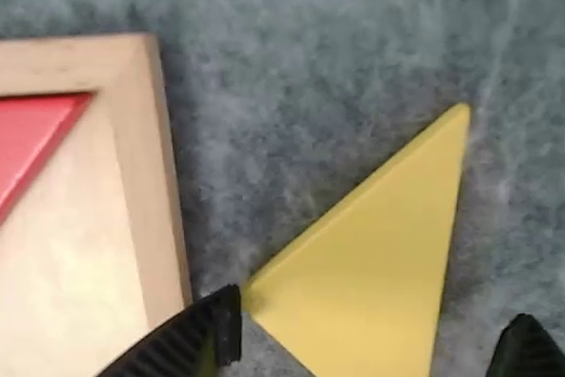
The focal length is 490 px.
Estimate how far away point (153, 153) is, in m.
0.10
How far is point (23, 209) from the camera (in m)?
0.12
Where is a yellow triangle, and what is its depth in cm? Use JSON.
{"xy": [375, 281], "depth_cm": 11.5}
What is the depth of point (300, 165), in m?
0.11
